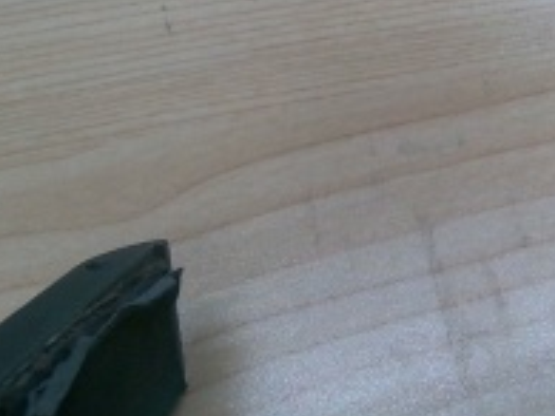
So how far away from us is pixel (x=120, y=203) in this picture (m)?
Around 0.123 metres.
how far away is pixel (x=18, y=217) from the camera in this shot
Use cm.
About 12.5 centimetres.
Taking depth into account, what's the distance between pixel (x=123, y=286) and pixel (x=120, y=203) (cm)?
Best guess: 4.5 centimetres.
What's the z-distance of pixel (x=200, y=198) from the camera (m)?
I'd estimate 0.120 metres.
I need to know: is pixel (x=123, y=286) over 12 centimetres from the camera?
No.
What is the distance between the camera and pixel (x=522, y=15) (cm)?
12.8 centimetres from the camera.
